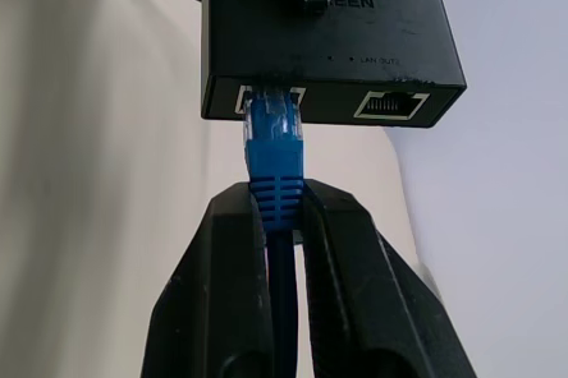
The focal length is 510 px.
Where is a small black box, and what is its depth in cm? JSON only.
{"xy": [375, 61], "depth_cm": 11.3}
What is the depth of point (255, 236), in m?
0.075
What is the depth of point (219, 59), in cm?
10.9
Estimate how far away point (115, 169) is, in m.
0.216
